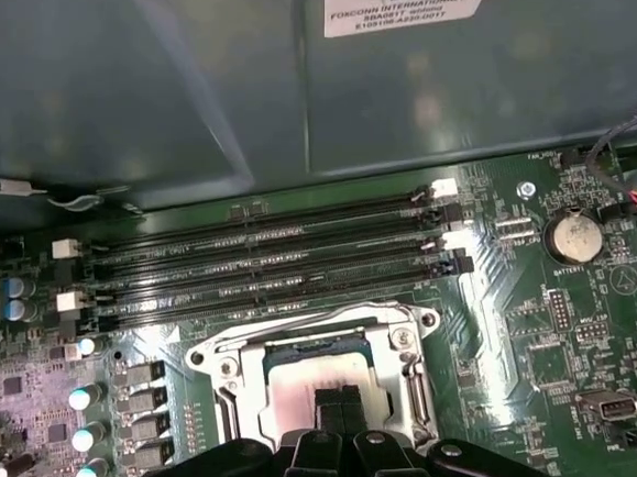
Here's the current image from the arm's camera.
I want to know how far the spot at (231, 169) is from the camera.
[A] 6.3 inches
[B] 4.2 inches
[A]
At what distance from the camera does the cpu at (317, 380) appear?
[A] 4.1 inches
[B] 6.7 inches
[B]
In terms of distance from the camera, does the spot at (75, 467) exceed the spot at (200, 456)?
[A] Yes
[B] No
[A]
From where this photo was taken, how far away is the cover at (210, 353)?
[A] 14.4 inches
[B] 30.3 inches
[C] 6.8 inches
[C]
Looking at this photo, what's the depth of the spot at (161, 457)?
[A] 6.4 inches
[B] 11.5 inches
[A]
